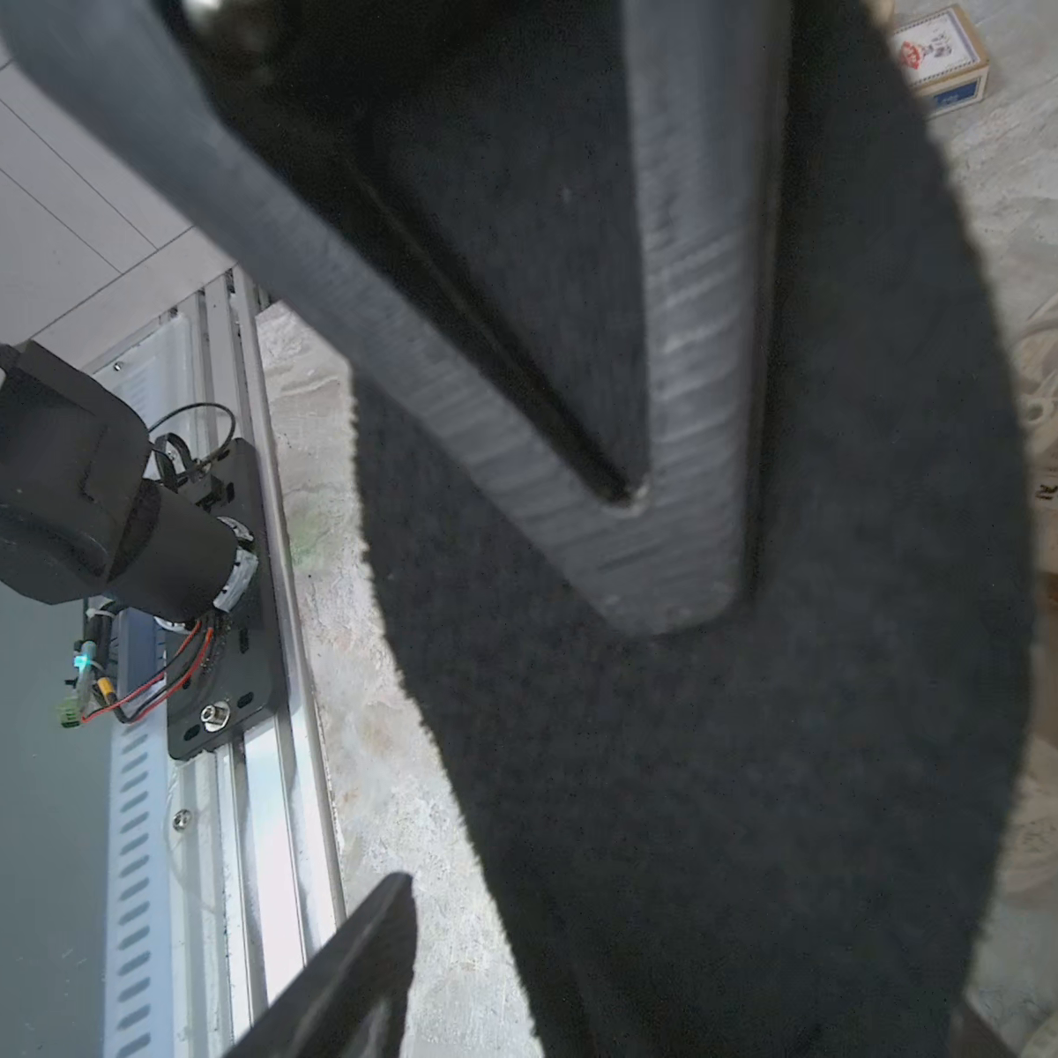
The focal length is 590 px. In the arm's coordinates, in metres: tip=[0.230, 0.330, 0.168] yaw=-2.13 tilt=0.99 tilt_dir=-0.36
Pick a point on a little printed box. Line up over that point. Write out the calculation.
Little printed box: pixel (942, 60)
Spot straight below the gripper: (735, 904)
Offset right in the image: about 0.156 m
Offset up in the image: about 0.394 m
Image right, in the arm's axes = (cos(yaw), sin(yaw)) = (cos(-2.13), sin(-2.13)) = (-0.531, -0.848)
Image up, in the arm's axes = (-sin(yaw), cos(yaw)) = (0.848, -0.531)
Move = offset right * image right + offset up * image up = 0.156 * (-0.531, -0.848) + 0.394 * (0.848, -0.531) = (0.251, -0.342) m
New position = tip + move = (0.230, 0.330) + (0.251, -0.342) = (0.481, -0.012) m
Distance to move = sqrt(0.251^2 + (-0.342)^2) = 0.424 m
Lined up before moving (within 0.02 m)? 0.424 >= 0.02, so no
